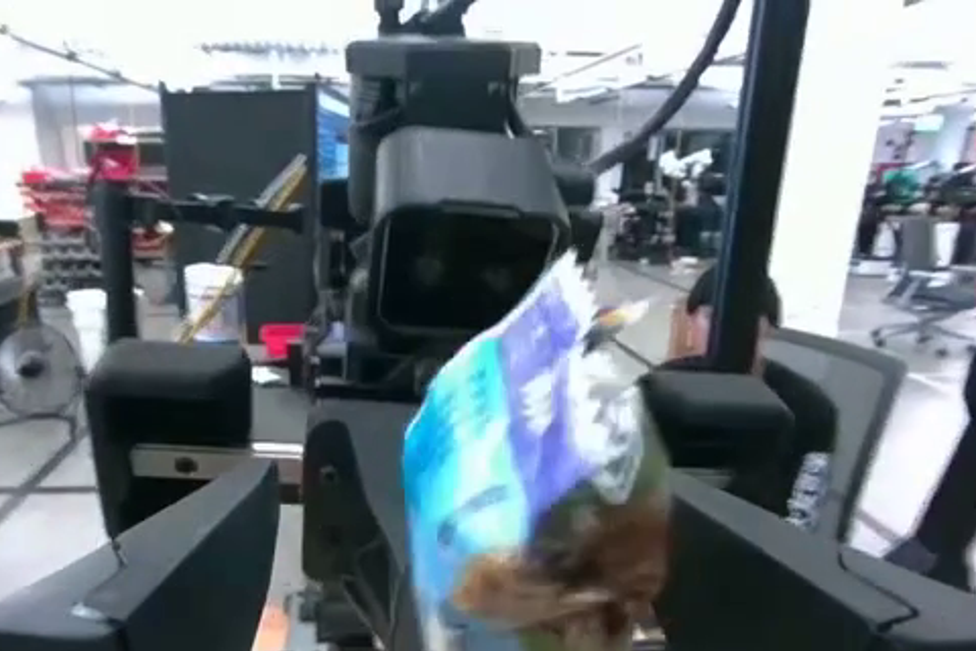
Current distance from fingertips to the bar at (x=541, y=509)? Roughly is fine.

0.04 metres.

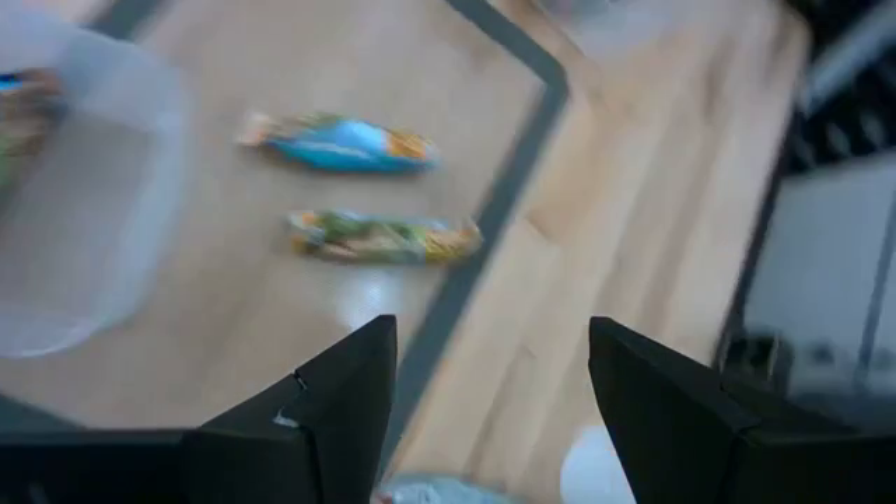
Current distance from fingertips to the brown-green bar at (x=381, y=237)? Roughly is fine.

0.20 metres.

